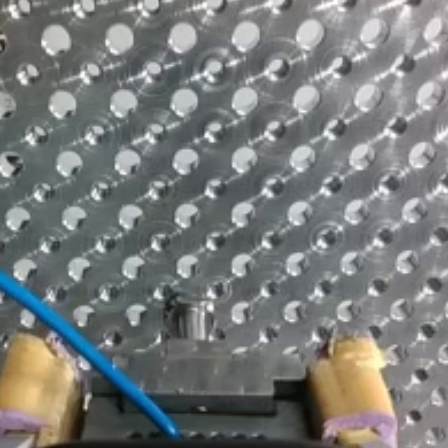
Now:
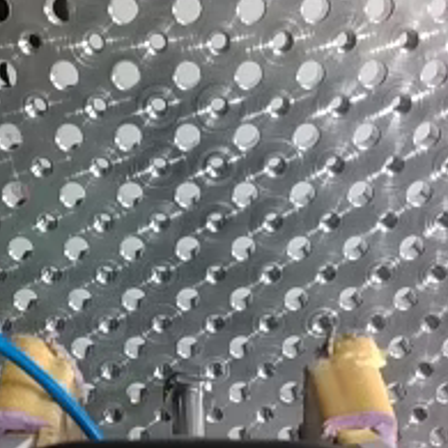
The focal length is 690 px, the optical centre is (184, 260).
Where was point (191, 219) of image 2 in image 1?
[189, 129]
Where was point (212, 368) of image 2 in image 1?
[214, 288]
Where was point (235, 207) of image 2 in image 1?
[235, 116]
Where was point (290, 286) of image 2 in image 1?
[294, 199]
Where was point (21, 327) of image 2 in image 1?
[15, 248]
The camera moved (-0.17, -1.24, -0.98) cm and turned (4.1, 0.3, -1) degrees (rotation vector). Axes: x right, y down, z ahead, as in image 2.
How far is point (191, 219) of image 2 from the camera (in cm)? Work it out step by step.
Same point in image 1: (189, 129)
Lens distortion: small
Corrected for the turn = (189, 129) rotated by (-4.1, -0.3, 1) degrees = (187, 180)
Disparity in y = 180 - 219 = -39 px
Pixels from centre = 180 - 260 = -80 px
Depth = (focal length · move down - pixels from centre · move ahead) / disparity = (690 · (-1.24) - (-80) · (-0.98)) / (-39) = (-855.6 - 78.4) / (-39) = -934 / (-39) = 23.9 cm
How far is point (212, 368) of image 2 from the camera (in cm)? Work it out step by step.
Same point in image 1: (214, 288)
Lens distortion: small
Corrected for the turn = (214, 288) rotated by (-4.1, -0.3, 1) degrees = (210, 338)
Disparity in y = 338 - 368 = -30 px
Pixels from centre = 338 - 260 = 78 px
Depth = (focal length · move down - pixels from centre · move ahead) / disparity = (690 · (-1.24) - 78 · (-0.98)) / (-30) = (-855.6 - (-76.44)) / (-30) = -779.16 / (-30) = 26.0 cm
